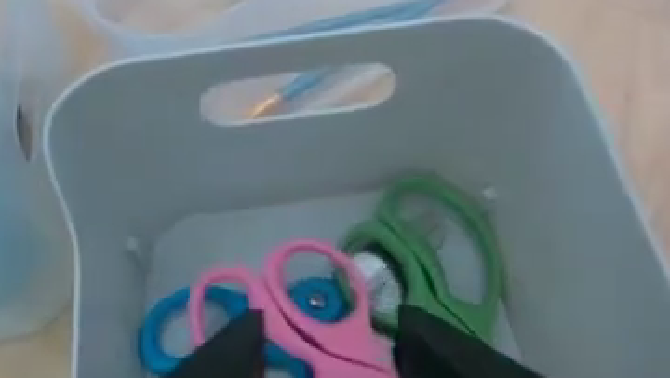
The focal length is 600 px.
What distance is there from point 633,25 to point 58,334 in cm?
27.0

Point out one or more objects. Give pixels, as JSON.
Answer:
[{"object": "brush", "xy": [415, 10]}]

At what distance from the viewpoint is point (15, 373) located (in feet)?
0.643

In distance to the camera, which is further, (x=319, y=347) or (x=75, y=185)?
(x=319, y=347)

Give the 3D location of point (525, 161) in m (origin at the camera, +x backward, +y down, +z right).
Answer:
(-0.187, -0.008, 0.056)

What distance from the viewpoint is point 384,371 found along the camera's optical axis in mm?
180

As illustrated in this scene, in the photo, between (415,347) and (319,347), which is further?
(319,347)

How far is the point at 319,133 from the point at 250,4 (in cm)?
11.4

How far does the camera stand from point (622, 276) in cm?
14.6

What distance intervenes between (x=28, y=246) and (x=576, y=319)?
0.512 feet

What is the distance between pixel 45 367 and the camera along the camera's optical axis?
0.197 m

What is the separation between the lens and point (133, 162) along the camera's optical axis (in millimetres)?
183

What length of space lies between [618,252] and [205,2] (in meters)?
0.213

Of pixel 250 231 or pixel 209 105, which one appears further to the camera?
pixel 250 231

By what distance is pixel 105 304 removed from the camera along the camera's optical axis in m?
0.170

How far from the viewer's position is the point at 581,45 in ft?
0.900

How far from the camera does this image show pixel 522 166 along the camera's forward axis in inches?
7.43

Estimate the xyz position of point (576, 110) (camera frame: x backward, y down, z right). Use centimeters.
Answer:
(-16.0, -1.9, 6.0)
